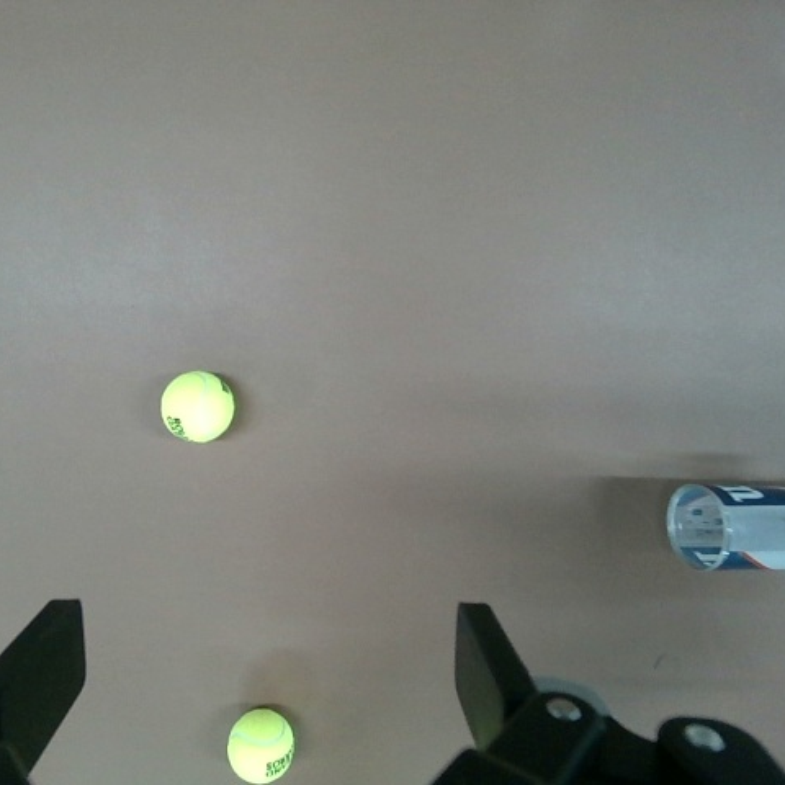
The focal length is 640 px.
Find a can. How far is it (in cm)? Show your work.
Location: (723, 527)
Edges: (747, 486), (747, 568)
Size in pixels = 568 - 486 = 82 px
True size ≈ 7.5 cm
Distance from the camera = focal length * true size / size in pixels = 640 * 7.5 / 82 = 58.5 cm
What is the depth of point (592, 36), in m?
0.584
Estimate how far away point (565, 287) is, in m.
0.614
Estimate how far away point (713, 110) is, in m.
0.590
